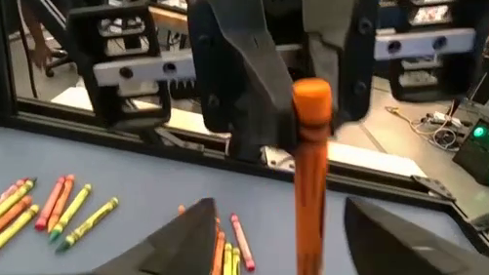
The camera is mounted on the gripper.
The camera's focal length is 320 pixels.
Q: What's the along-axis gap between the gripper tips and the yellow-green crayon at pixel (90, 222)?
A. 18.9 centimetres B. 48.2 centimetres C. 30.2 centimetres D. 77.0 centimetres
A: A
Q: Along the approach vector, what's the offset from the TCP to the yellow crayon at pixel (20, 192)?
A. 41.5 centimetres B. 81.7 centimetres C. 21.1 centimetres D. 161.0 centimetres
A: C
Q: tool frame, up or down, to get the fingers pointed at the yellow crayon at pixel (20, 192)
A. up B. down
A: B
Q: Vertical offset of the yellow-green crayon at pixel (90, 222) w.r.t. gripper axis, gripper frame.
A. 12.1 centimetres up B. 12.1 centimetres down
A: B
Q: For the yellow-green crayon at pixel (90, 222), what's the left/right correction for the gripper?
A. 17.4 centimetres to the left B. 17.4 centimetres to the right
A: A
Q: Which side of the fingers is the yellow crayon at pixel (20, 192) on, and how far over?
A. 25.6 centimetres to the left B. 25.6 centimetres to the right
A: A
